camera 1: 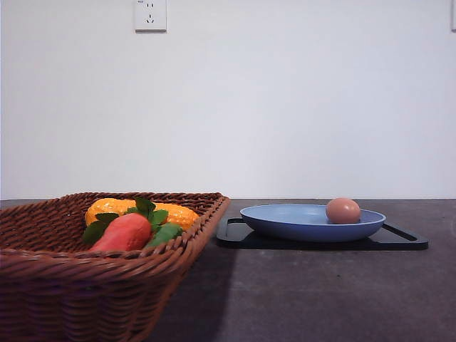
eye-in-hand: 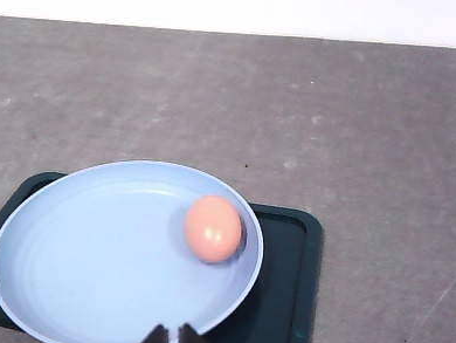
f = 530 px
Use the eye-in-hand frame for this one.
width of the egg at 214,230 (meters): 0.042
